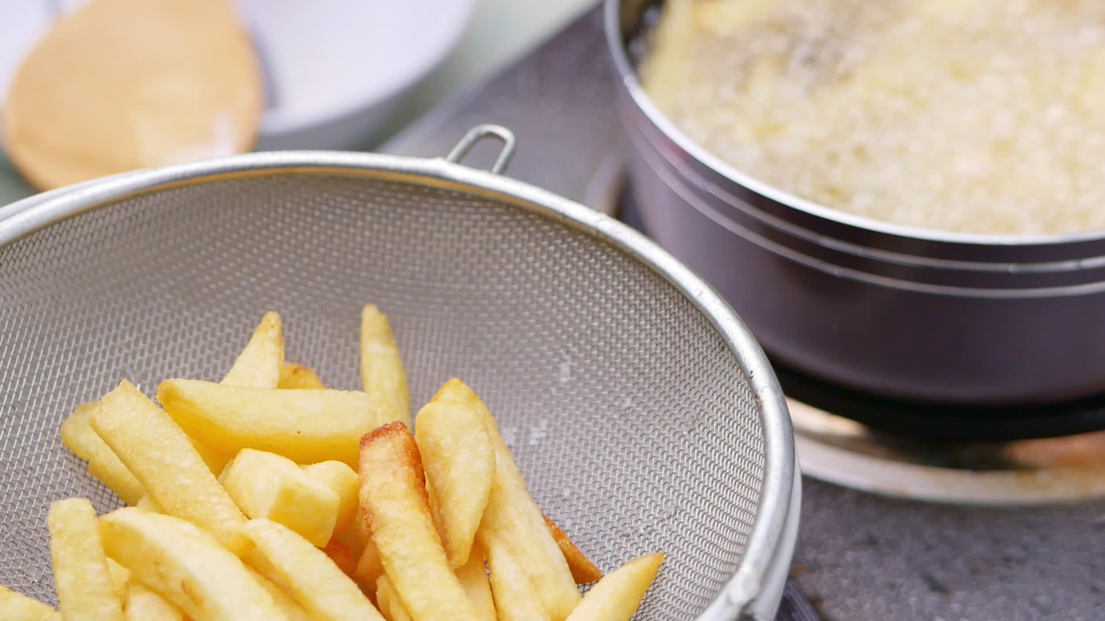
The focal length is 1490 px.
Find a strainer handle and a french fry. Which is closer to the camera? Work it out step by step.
Strainer handle: at (481, 136), depth ≈ 43.9 cm
French fry: at (517, 533), depth ≈ 36.0 cm
Depths: 36.0 < 43.9
Answer: french fry
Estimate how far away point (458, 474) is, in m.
0.356
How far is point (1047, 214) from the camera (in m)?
0.419
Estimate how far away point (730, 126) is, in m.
0.463
